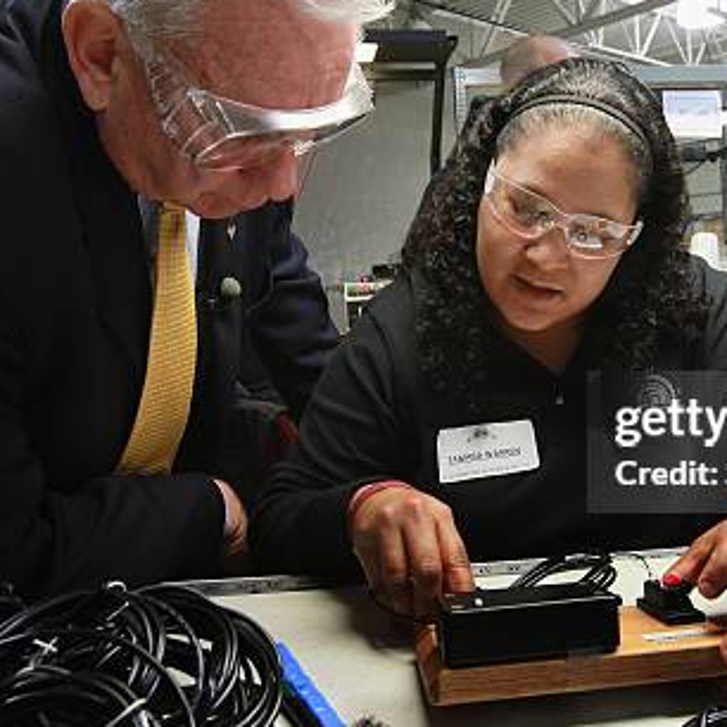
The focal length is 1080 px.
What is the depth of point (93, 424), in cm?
88.7
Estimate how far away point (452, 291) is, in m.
0.997
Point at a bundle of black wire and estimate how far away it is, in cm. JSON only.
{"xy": [571, 564], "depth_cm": 87.1}
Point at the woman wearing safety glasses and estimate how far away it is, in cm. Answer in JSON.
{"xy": [523, 369], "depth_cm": 98.6}
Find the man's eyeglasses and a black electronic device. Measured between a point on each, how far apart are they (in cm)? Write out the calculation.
Man's eyeglasses: at (245, 122), depth ≈ 77.1 cm
Black electronic device: at (526, 623), depth ≈ 65.8 cm
Difference across the image ≈ 37.4 cm
Depth difference = 77.1 - 65.8 = 11.3 cm
Total distance = √(difference across the image² + depth difference²) = √(37.4² + 11.3²) = 39.1 cm
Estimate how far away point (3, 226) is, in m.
0.789
